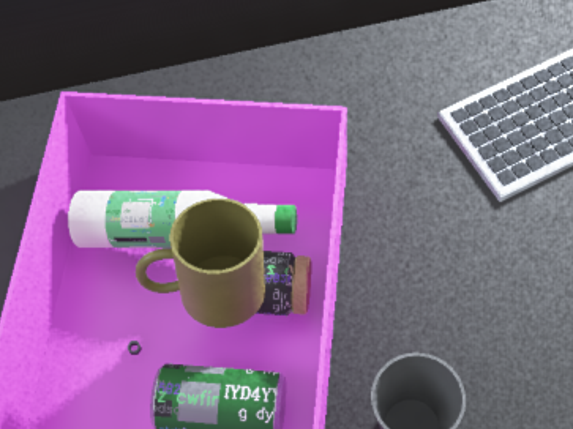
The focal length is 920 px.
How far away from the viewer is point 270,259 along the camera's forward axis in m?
0.93

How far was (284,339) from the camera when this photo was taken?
37.39 inches

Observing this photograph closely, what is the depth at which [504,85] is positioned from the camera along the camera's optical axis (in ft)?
3.52

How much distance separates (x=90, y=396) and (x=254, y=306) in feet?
0.66

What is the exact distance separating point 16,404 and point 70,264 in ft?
0.57

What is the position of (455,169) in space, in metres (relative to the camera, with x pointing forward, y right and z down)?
(1.039, 0.191, -0.051)

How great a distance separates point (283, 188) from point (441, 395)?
0.30m

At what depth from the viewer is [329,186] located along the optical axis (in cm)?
103.4

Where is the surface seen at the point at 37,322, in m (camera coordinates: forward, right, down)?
(0.931, -0.251, 0.109)

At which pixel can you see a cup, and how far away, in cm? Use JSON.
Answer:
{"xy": [417, 402], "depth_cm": 90.9}

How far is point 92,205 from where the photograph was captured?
948mm

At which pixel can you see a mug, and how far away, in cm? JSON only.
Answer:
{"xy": [213, 248], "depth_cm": 90.9}

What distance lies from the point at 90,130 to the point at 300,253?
270mm

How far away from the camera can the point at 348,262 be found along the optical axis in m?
0.99

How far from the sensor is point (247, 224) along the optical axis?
2.824 ft

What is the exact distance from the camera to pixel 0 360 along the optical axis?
0.85 meters
